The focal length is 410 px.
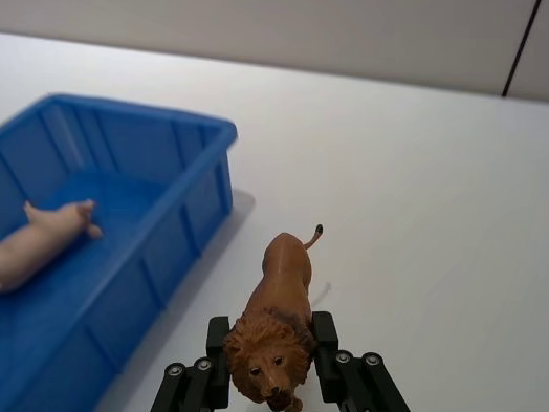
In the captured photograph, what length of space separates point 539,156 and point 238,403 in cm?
32.1

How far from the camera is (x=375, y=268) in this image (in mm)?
280

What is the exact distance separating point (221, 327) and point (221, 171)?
5.72 inches

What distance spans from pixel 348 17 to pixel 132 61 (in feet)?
0.953

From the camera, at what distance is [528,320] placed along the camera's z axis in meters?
0.245

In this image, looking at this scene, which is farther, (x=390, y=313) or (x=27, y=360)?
(x=390, y=313)

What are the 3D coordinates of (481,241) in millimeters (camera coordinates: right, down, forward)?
(145, 25, 293)

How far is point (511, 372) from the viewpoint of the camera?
0.222 metres

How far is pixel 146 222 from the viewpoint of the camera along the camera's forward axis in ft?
0.726

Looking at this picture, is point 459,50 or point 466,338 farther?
point 459,50

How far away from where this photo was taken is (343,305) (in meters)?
0.260

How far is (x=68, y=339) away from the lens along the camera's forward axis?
0.175m

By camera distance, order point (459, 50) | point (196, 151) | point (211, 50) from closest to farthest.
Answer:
point (196, 151)
point (459, 50)
point (211, 50)

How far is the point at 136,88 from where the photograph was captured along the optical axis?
1.637ft

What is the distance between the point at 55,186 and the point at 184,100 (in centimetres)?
18.1

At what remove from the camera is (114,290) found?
202 mm

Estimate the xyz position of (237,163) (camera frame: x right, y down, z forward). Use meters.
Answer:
(-0.034, -0.039, 0.378)
